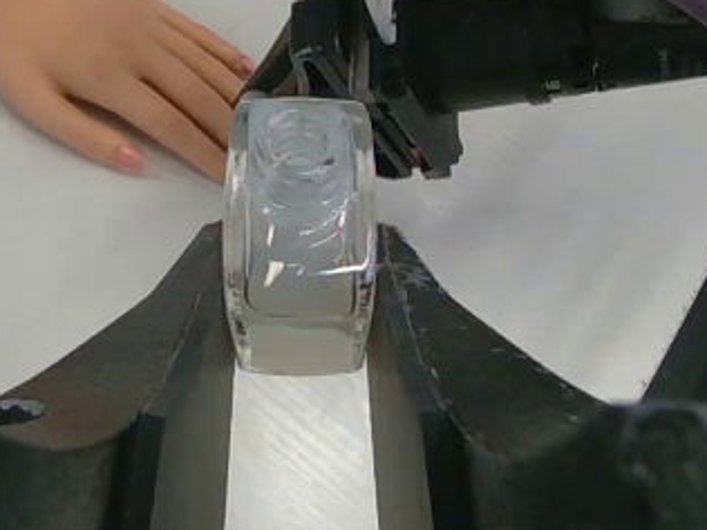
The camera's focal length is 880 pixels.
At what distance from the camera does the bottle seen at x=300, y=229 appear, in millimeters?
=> 122 millimeters
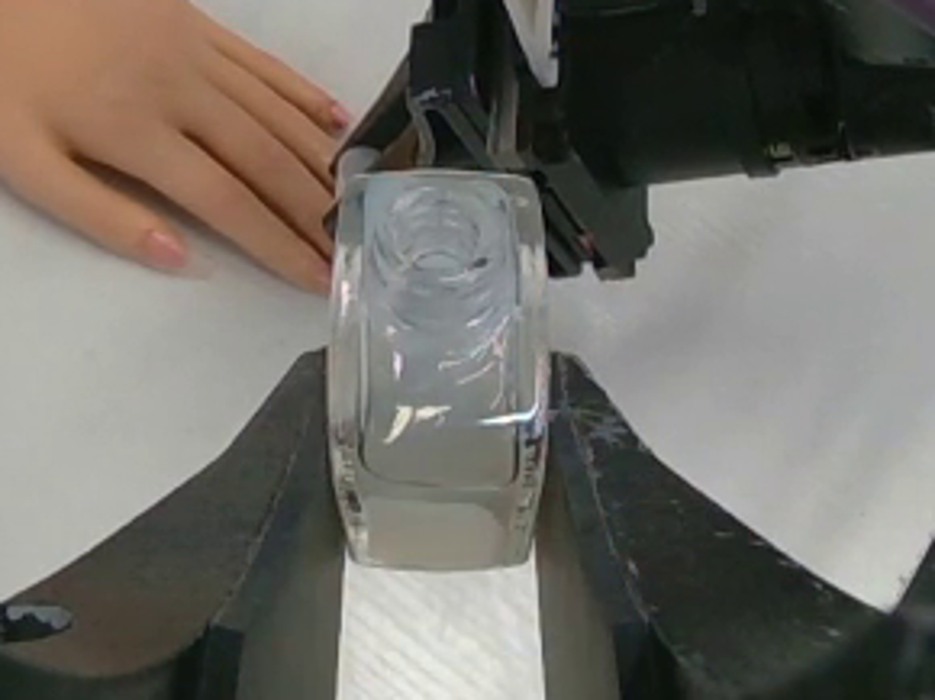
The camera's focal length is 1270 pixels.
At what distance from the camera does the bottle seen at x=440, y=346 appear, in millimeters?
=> 121 millimeters
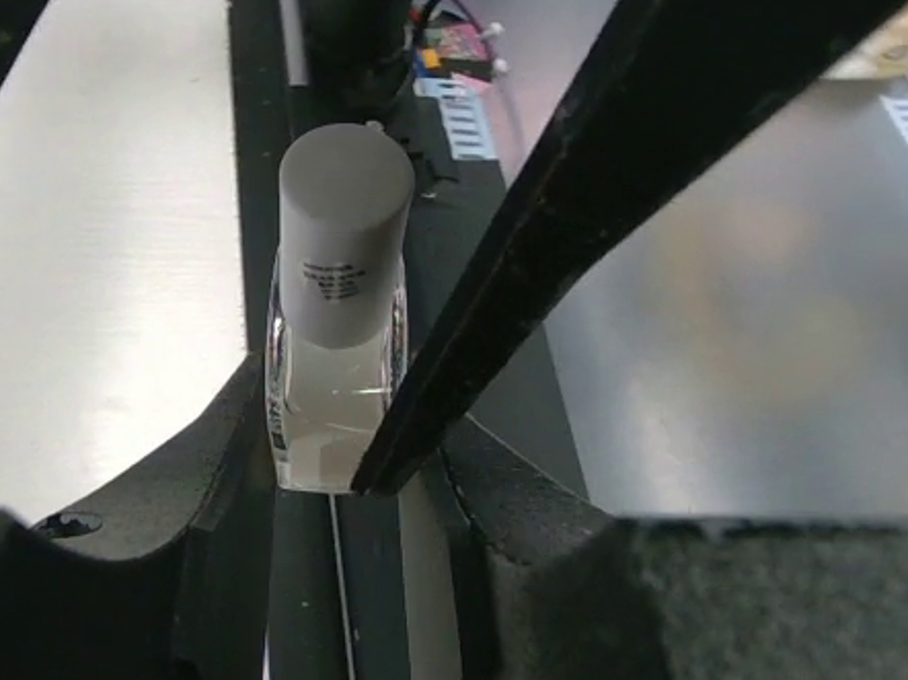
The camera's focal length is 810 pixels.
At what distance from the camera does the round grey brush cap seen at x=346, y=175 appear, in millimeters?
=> 95 millimeters
